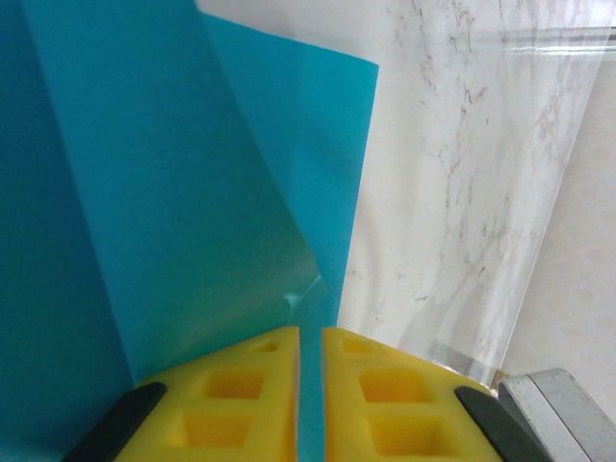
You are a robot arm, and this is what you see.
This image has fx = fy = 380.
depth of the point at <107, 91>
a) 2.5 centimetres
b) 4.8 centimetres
b) 4.8 centimetres
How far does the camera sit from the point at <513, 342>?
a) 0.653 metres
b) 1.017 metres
a) 0.653 metres
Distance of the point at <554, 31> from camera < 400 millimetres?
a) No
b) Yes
b) Yes
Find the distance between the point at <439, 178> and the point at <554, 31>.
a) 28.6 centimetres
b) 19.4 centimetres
b) 19.4 centimetres
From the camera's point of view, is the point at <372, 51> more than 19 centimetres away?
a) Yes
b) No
b) No
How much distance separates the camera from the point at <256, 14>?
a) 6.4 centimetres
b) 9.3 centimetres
a) 6.4 centimetres
